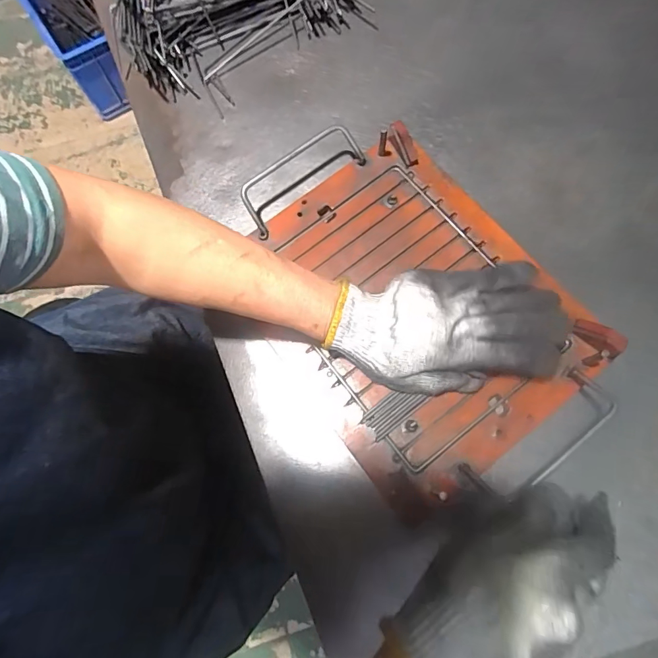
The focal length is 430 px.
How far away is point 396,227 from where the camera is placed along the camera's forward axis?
0.42 meters

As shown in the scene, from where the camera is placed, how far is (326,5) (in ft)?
1.64

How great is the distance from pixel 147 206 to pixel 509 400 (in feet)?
1.07

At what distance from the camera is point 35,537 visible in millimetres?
198

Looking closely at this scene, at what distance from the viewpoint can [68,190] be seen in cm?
25.8

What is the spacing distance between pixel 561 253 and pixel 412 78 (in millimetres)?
258

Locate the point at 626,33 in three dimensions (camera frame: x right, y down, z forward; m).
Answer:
(0.346, -0.344, 0.497)

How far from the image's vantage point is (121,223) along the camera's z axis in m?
0.27

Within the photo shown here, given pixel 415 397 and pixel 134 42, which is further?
pixel 134 42

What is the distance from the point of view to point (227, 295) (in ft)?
1.04

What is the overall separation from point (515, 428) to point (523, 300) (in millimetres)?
110

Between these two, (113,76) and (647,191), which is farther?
(113,76)

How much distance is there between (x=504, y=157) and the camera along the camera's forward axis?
17.90 inches

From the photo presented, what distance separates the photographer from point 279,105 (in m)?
0.49

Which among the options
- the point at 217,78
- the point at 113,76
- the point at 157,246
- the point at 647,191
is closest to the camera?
the point at 157,246

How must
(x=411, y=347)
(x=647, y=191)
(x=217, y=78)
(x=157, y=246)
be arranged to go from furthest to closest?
(x=217, y=78), (x=647, y=191), (x=411, y=347), (x=157, y=246)

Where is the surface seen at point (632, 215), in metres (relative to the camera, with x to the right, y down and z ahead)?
(0.307, -0.115, 0.432)

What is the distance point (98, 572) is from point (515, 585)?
0.737 ft

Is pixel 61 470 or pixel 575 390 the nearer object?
pixel 61 470

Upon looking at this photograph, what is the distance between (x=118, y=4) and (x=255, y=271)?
15.62 inches

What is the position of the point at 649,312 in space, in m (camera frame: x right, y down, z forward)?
(0.304, -0.016, 0.406)

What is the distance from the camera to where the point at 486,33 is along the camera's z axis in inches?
19.67

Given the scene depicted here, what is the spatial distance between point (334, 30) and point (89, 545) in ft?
1.86
